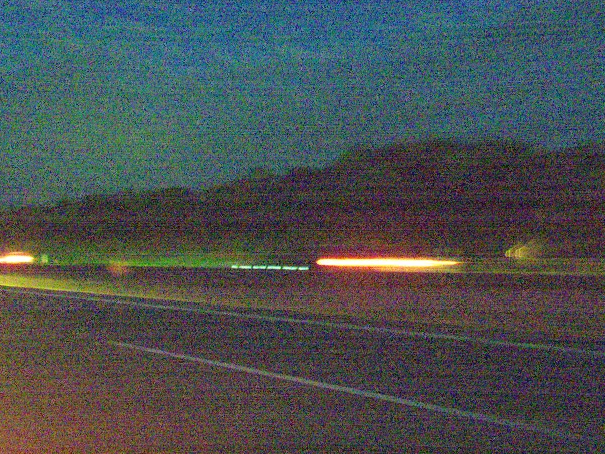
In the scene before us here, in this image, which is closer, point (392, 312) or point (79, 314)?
point (392, 312)

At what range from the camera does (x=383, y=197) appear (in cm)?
3802

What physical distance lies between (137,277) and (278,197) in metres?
34.2

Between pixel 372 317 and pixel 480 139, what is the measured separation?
116 feet

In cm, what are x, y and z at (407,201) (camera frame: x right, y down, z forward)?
(736, -170, 3624)

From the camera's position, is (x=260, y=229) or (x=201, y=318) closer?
(x=201, y=318)

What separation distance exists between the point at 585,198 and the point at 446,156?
10318 millimetres

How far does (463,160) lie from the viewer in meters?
34.9

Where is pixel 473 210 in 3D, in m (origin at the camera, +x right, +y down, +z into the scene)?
(11.05, -0.99, 33.50)

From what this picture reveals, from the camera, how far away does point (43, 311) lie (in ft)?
40.1

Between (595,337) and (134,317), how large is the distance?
886 centimetres

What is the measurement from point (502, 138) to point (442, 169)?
508cm

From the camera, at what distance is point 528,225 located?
31.4 meters

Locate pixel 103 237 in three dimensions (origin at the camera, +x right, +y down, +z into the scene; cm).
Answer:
(-2525, 121, 6165)

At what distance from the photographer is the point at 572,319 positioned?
839cm

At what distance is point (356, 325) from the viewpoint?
9.62 metres

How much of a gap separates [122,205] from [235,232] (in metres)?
23.1

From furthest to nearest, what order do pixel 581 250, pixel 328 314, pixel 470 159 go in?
pixel 470 159
pixel 581 250
pixel 328 314

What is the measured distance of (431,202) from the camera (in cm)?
3675

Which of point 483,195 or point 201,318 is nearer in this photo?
point 201,318

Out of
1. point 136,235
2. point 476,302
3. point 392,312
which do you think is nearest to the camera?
point 476,302

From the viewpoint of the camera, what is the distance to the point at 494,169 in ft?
114

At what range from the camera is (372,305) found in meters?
10.6
